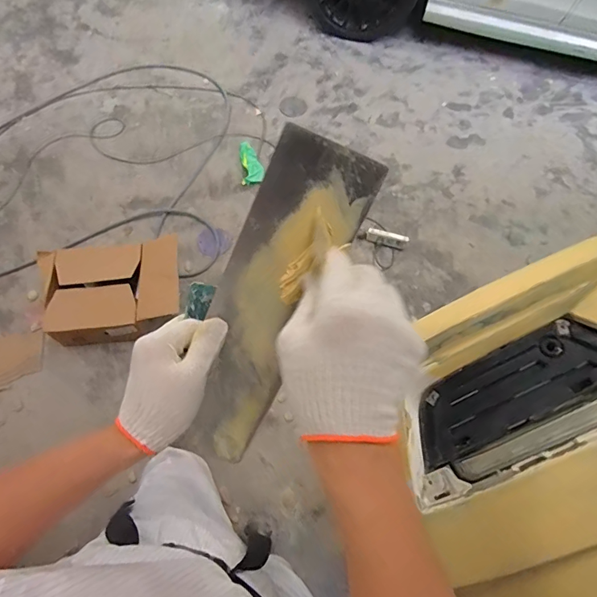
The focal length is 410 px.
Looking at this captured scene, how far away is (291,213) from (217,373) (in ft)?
0.568

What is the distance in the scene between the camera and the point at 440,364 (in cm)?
57.2

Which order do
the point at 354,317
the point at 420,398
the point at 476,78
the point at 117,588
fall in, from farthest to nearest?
the point at 476,78, the point at 420,398, the point at 117,588, the point at 354,317

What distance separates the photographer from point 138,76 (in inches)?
82.62

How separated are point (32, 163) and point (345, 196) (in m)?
1.971

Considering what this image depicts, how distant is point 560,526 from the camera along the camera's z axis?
0.477 meters

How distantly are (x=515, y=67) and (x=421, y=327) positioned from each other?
244.7cm

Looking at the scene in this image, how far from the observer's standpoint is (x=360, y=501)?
0.262 metres

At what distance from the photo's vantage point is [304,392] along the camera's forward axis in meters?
0.267

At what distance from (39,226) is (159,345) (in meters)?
1.708

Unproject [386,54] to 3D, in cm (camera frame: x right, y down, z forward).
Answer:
(49.0, -137.9, 230.1)

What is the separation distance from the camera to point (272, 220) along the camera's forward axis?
14.11 inches

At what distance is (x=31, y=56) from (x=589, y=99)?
2976 mm

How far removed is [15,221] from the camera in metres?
1.707

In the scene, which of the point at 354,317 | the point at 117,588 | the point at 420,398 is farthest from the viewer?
the point at 420,398

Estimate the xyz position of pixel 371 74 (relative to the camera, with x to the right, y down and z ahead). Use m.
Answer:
(0.398, -1.238, 2.249)

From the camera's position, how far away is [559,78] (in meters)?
2.324

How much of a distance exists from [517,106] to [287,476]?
215.4 cm

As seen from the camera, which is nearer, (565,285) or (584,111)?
(565,285)

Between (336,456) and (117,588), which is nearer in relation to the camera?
(336,456)

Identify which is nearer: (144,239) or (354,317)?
(354,317)

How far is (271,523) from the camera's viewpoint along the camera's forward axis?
125.9 cm

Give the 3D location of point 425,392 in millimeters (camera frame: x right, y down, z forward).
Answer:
(181, 135, 602)
